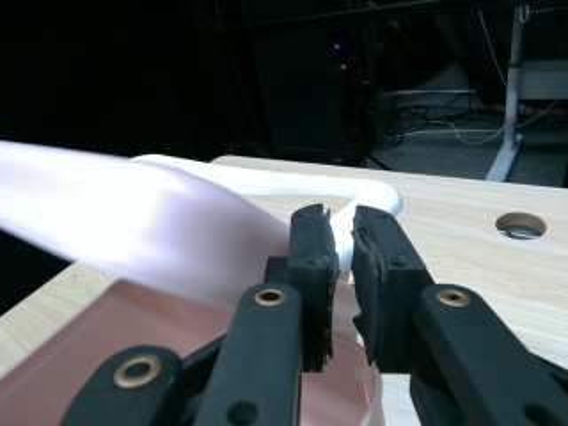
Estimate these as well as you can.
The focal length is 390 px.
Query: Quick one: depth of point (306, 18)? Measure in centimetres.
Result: Point (306, 18) sits about 120 cm away.
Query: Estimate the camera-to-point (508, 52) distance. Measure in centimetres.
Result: Roughly 155 cm from the viewpoint.
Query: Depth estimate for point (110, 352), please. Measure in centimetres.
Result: The camera is 30 cm from point (110, 352).
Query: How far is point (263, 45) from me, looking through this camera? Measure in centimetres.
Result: 158 cm or so.
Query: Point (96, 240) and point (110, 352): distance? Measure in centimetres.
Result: 25 cm
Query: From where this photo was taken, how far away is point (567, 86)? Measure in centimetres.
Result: The depth is 133 cm.
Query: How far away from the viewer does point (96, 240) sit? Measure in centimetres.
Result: Point (96, 240) sits about 9 cm away.
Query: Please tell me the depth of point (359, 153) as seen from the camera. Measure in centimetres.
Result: Around 182 cm.
